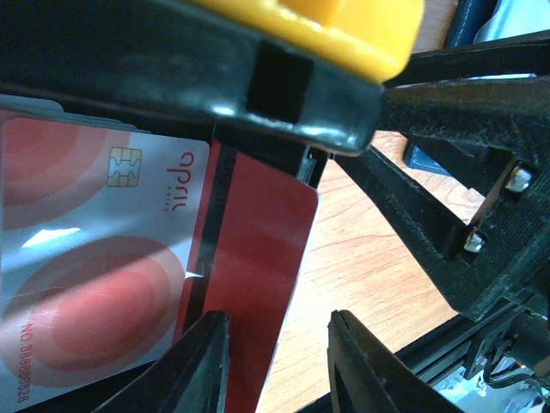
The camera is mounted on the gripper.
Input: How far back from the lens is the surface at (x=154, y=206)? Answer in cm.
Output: 10.3 centimeters
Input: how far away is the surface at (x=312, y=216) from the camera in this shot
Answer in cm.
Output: 8.1 centimeters
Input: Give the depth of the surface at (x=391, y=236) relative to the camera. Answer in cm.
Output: 20.5 centimeters
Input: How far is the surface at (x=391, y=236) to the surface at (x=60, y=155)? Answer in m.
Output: 0.177 meters
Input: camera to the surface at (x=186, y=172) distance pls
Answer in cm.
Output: 10.5 centimeters
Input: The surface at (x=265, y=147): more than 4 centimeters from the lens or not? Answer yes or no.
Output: yes
